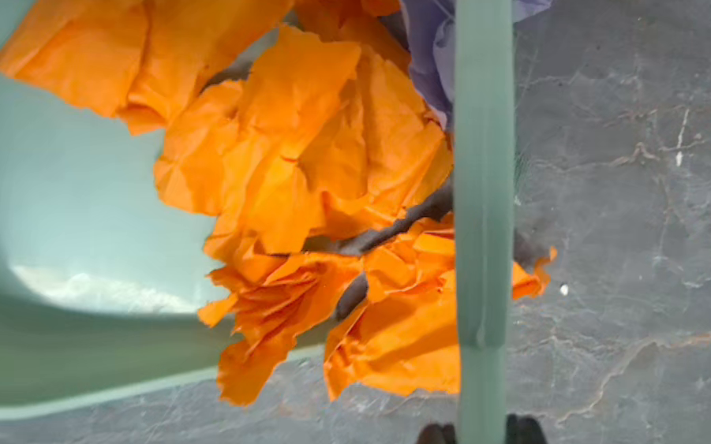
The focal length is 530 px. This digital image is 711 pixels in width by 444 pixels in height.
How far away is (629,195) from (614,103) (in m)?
0.042

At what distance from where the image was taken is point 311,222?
188 mm

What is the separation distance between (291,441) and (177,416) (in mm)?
44

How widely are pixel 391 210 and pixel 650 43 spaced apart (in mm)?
129

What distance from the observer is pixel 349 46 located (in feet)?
0.548

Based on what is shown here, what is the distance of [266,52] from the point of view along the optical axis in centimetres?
16.7

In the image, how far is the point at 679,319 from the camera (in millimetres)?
243

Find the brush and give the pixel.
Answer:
[484,67]

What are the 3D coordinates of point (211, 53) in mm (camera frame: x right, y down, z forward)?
(-41, -48, 167)

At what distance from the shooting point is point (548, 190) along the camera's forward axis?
8.45 inches

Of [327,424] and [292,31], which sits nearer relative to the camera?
[292,31]

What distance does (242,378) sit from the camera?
7.62 inches

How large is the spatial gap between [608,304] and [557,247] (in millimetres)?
41

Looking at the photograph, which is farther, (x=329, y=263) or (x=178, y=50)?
(x=329, y=263)

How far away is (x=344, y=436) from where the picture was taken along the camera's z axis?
242 millimetres

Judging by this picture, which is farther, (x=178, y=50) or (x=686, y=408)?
(x=686, y=408)

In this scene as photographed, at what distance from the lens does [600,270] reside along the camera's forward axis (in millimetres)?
230

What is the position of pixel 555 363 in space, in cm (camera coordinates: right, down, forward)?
(9.4, 6.2, 24.3)
